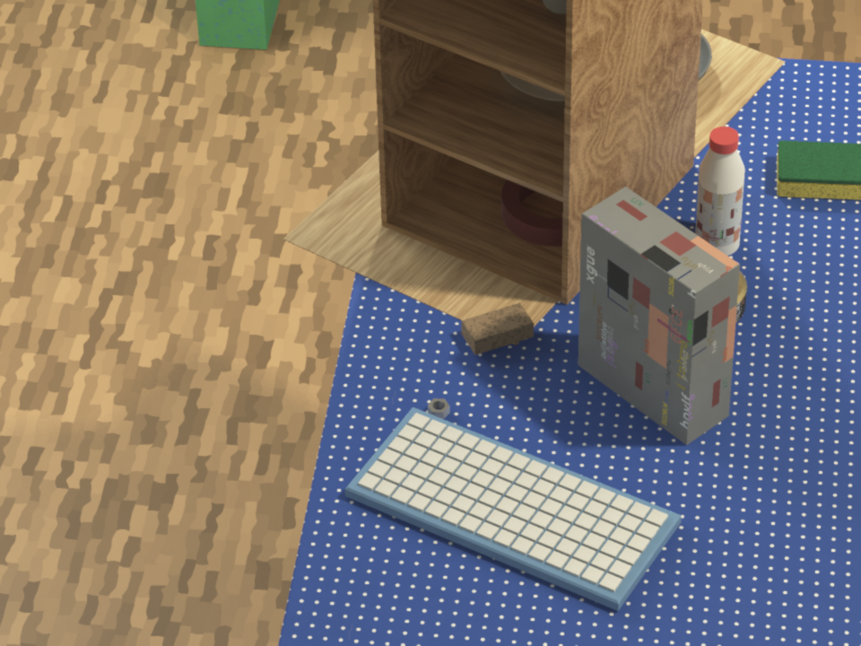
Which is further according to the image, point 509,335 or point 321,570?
point 509,335

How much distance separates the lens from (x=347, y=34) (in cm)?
493.9

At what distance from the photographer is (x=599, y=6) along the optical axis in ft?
9.368

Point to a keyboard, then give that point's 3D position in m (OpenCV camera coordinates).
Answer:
[515,508], at (0.082, 0.179, 2.839)

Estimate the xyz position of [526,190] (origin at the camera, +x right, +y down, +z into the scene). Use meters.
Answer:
(0.103, -0.143, 3.177)

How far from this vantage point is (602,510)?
2.832 metres

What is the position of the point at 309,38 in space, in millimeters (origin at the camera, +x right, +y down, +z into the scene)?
(-202, -478, 4933)

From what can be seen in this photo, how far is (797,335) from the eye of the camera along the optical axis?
3030mm

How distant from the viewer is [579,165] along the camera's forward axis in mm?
2960

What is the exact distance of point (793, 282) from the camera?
3.089 metres

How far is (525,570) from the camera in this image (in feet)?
9.169

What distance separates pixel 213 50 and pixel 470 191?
179.5cm

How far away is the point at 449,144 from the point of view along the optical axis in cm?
303.7

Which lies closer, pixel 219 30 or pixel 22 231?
pixel 22 231

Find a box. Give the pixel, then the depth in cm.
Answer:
[656,314], 284.5 cm

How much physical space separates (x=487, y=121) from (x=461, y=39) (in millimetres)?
145

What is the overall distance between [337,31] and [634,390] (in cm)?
210.9

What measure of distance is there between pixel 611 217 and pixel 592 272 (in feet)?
0.226

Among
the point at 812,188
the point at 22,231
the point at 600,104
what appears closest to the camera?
the point at 600,104
